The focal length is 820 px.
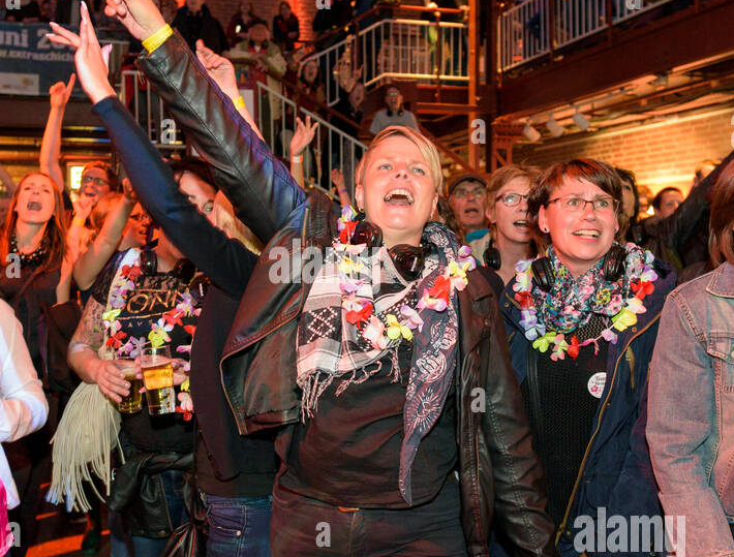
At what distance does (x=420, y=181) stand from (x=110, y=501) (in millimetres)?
1959

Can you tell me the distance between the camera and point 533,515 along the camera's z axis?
207 cm

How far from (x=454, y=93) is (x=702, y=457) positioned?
35.1 ft

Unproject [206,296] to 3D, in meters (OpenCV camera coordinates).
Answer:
(-0.49, 0.05, 2.46)

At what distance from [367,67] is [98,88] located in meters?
10.6

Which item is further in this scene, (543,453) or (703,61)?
(703,61)

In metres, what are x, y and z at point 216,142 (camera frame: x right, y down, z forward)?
(-0.37, -0.34, 2.03)

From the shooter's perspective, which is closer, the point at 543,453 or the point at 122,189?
the point at 543,453

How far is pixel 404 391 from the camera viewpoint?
6.66 ft

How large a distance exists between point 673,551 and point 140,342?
6.44ft

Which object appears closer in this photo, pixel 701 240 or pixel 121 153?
pixel 121 153

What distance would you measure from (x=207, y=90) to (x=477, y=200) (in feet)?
9.74

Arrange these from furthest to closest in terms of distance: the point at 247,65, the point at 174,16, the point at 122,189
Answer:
the point at 174,16 > the point at 247,65 > the point at 122,189

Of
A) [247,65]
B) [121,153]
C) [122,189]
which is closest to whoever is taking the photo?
[121,153]

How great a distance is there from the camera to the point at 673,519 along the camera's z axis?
2.00 metres

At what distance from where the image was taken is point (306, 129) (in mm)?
3424

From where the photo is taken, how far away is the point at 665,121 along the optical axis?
12619mm

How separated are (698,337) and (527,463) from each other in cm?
52

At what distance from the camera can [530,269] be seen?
2.74 m

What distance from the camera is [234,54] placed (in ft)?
33.8

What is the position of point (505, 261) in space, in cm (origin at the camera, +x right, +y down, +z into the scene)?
(56, -7, 342)

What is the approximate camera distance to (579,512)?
2417 millimetres

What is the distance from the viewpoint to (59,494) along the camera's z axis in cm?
349
